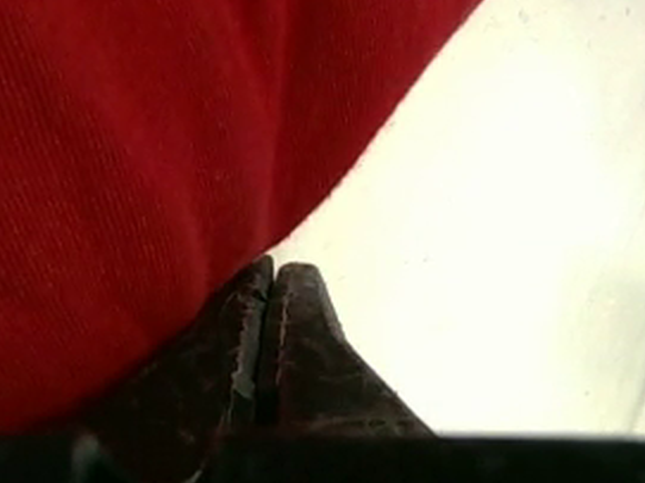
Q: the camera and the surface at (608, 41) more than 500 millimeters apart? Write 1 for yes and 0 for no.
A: 0
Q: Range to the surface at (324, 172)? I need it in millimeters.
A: Looks like 151 millimeters.
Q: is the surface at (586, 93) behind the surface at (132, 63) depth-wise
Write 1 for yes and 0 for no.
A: 1
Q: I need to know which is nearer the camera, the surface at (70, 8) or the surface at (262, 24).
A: That would be the surface at (70, 8).
